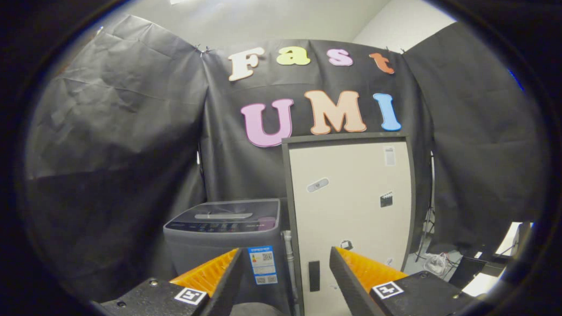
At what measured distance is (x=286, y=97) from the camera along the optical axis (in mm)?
959

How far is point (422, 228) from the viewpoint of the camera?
2.736 feet

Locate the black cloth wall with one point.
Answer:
(116,139)

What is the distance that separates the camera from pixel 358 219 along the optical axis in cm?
38.4

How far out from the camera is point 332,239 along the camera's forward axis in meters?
0.382

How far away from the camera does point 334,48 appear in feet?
3.239

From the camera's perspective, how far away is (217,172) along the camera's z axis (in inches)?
37.48

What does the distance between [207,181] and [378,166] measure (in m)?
0.859

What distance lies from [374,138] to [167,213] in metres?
0.862

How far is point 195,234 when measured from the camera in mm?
389

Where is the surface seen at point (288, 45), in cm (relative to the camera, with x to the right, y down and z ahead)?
(4.2, -91.6, 100.3)

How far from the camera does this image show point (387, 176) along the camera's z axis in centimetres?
39.1

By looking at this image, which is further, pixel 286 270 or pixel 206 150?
pixel 206 150

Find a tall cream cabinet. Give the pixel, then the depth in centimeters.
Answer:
(351,220), 38.5 centimeters

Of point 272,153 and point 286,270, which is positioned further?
point 272,153

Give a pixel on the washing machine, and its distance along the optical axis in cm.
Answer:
(224, 241), 38.3 cm

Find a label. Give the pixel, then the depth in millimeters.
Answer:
[263, 264], 384 millimeters

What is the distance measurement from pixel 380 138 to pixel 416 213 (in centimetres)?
88.9

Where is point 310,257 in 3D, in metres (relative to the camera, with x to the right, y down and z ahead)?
(0.073, 0.288, 0.379)

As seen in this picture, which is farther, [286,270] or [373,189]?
[286,270]

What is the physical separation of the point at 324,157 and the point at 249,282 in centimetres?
44.4
